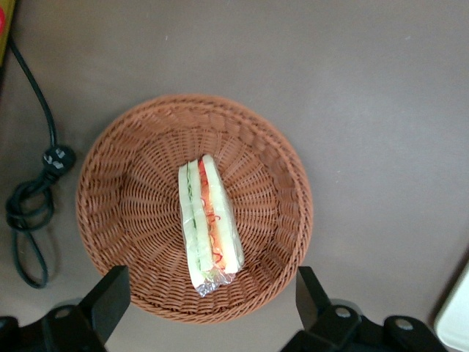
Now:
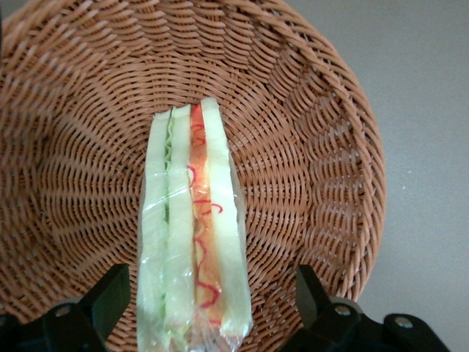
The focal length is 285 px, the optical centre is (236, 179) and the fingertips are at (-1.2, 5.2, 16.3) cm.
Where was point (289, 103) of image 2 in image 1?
[254, 147]
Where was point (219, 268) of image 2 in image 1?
[221, 245]
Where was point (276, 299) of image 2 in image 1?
[266, 259]
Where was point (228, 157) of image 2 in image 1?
[220, 189]
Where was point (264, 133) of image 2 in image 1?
[242, 166]
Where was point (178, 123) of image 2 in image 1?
[192, 172]
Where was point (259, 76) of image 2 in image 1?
[234, 133]
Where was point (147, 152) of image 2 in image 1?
[179, 193]
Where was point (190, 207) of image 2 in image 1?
[205, 219]
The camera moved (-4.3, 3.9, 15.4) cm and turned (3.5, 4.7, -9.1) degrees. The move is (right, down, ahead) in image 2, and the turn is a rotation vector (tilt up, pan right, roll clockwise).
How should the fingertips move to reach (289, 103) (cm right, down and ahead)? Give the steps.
Match in image 1: (254, 147)
Lens distortion: small
Without the rotation = (254, 147) rotated by (-3.5, -4.7, 9.1) degrees = (234, 166)
Disparity in y = 166 - 103 = 63 px
Pixels from centre = 166 - 179 = -13 px
Depth = (focal length · move down - pixels from centre · move ahead) / disparity = (285 · 3.9 - (-13) · 15.4) / 63 = (1111.5 - (-200.2)) / 63 = 1311.7 / 63 = 20.8 cm
Right of the camera = (x - centre x) · depth / focal length = (289 - 236) · 20.8 / 285 = 3.9 cm
Down from the camera = (y - centre y) · depth / focal length = (103 - 179) · 20.8 / 285 = -5.5 cm
From the fingertips = (right, down, depth) - fingertips = (3.9, -5.5, 20.8) - (-1.2, 5.2, 16.3) = (5.1, -10.7, 4.5) cm
Between the fingers? no
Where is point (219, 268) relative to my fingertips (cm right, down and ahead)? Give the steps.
Match in image 1: (221, 245)
Lens distortion: small
Without the rotation = (221, 245) rotated by (-3.5, -4.7, 9.1) degrees = (185, 259)
Disparity in x = 185 - 219 = -34 px
Pixels from centre = 185 - 236 = -51 px
Depth = (focal length · move right - pixels from centre · move ahead) / disparity = (285 · (-4.3) - (-51) · 15.4) / (-34) = (-1225.5 - (-785.4)) / (-34) = -440.1 / (-34) = 12.9 cm
Right of the camera = (x - centre x) · depth / focal length = (219 - 236) · 12.9 / 285 = -0.8 cm
Down from the camera = (y - centre y) · depth / focal length = (268 - 179) · 12.9 / 285 = 4.0 cm
From the fingertips = (right, down, depth) - fingertips = (-0.8, 4.0, 12.9) - (-1.2, 5.2, 16.3) = (0.4, -1.2, -3.4) cm
Between the fingers? maybe
